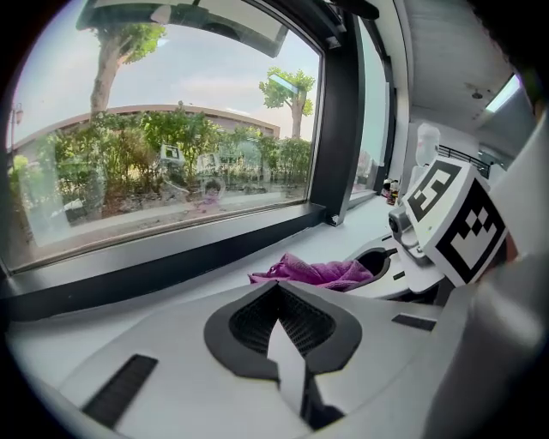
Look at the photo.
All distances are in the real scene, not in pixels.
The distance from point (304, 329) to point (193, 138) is 0.284 meters.
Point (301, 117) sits 0.308 meters from the camera.
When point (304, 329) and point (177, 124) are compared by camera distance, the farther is point (177, 124).
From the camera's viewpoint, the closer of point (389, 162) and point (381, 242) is point (381, 242).
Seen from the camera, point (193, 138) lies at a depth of 0.177 meters.
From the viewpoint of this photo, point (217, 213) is 0.249 meters away.
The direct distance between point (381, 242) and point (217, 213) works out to 0.277 meters.
